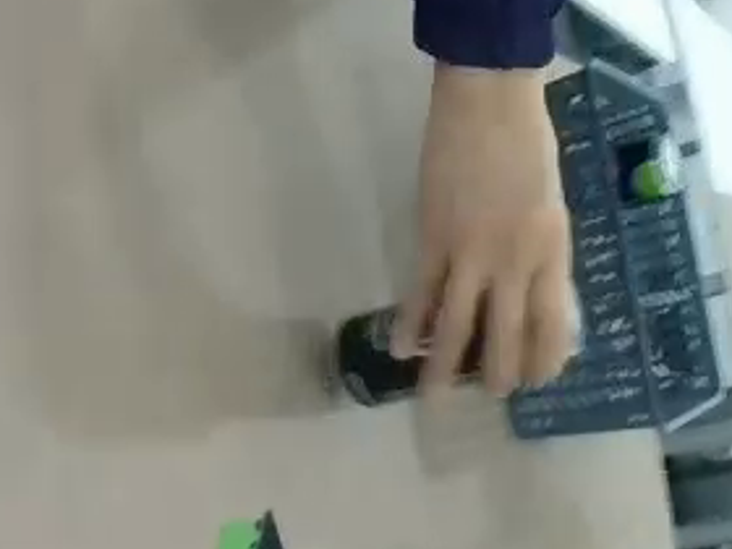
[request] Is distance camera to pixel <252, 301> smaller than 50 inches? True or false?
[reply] true
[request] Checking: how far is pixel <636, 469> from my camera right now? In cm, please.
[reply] 96.7
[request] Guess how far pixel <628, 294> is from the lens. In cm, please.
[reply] 75.7
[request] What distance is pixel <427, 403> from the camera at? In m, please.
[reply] 0.657
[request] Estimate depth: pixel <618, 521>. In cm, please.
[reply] 89.4
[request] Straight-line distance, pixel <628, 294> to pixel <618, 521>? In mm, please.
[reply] 270
